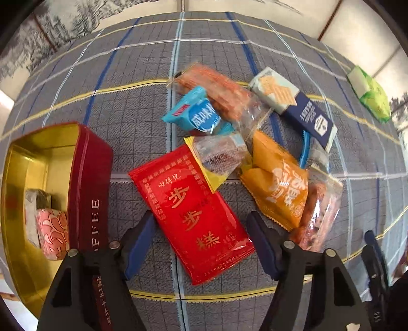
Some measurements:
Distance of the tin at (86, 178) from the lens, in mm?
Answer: ~91 millimetres
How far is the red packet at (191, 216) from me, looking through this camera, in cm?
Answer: ~11.0 centimetres
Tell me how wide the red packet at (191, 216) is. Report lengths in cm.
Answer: ~5.1 centimetres
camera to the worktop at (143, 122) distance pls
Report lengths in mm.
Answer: ~141 millimetres
